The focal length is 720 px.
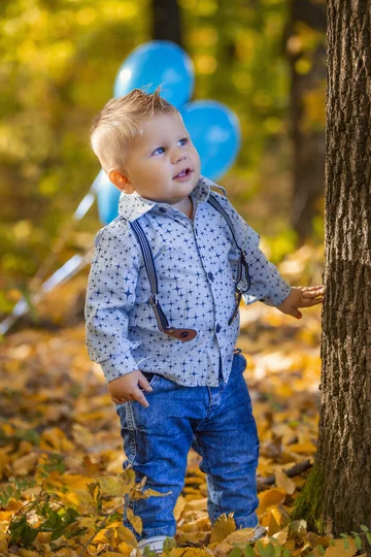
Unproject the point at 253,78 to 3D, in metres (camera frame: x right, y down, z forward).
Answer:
(1.11, -3.27, 11.75)

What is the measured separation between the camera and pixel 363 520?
214 centimetres

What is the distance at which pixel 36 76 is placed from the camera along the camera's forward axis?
10515 mm

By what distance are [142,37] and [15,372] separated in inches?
262

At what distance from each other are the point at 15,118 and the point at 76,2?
2.38 meters

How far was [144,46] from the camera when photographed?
203 inches

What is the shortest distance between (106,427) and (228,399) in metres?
1.74

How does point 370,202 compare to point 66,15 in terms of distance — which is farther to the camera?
point 66,15

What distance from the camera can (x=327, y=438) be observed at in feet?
7.39

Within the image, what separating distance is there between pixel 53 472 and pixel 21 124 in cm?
751

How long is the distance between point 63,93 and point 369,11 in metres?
10.2

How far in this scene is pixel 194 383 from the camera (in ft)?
7.14

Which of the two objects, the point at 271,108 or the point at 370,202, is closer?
the point at 370,202

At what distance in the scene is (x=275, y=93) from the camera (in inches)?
456

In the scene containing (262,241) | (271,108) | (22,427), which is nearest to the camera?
(22,427)

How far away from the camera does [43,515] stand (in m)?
2.27

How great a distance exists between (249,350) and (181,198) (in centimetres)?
309

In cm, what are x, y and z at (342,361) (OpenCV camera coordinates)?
(47, 25, 215)

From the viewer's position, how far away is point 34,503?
227 cm

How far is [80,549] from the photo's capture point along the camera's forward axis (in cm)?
231

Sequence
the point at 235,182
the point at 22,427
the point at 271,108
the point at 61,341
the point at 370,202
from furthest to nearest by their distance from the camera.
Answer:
the point at 235,182, the point at 271,108, the point at 61,341, the point at 22,427, the point at 370,202

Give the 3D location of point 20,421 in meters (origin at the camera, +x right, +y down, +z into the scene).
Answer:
(-0.89, 0.77, 3.89)

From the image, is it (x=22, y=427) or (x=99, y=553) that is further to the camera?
(x=22, y=427)
